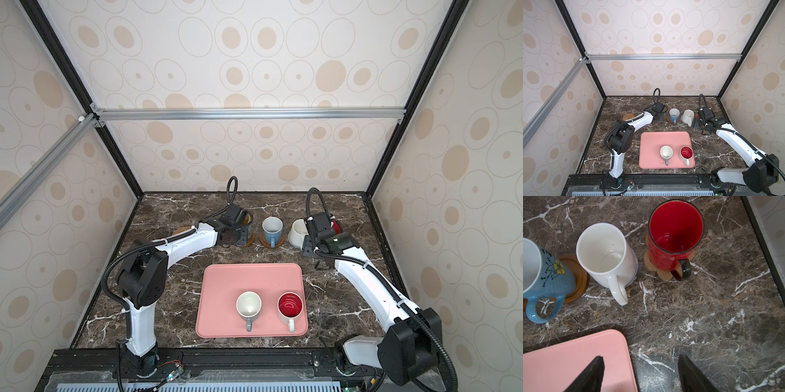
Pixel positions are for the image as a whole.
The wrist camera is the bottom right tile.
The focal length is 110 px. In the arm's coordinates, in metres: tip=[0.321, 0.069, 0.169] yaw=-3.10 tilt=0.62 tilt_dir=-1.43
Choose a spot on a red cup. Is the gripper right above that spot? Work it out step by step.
Red cup: at (674, 241)
Where the gripper would land: (645, 332)
Offset right in the image ≈ 0.067 m
Offset up in the image ≈ 0.186 m
Image right, in the arm's axes = (cos(yaw), sin(yaw)) = (cos(-3.10), sin(-3.10)) = (-0.999, -0.042)
Image up, in the arm's axes = (-sin(yaw), cos(yaw)) = (0.042, -0.999)
Move = offset right × image right + offset up × image up = 0.067 × (-0.999, -0.042) + 0.186 × (0.042, -0.999) = (-0.059, -0.189) m
Goal = tip + move = (0.321, 0.069) + (-0.059, -0.189) = (0.262, -0.120) m
Length of the move = √((-0.059)² + (-0.189)²) = 0.198 m
Lined up (within 0.02 m)? 0.198 ≥ 0.02, so no
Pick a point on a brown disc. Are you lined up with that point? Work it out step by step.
Brown disc: at (579, 280)
Where the gripper would land: (645, 332)
Offset right in the image ≈ -0.150 m
Offset up in the image ≈ 0.112 m
Image right, in the arm's axes = (cos(yaw), sin(yaw)) = (cos(-3.10), sin(-3.10)) = (-0.999, -0.042)
Image up, in the arm's axes = (-sin(yaw), cos(yaw)) = (0.042, -0.999)
Move = offset right × image right + offset up × image up = -0.150 × (-0.999, -0.042) + 0.112 × (0.042, -0.999) = (0.155, -0.106) m
Goal = tip + move = (0.321, 0.069) + (0.155, -0.106) = (0.476, -0.037) m
Length of the move = √(0.155² + (-0.106)²) = 0.188 m
Lined up (within 0.02 m)? 0.188 ≥ 0.02, so no
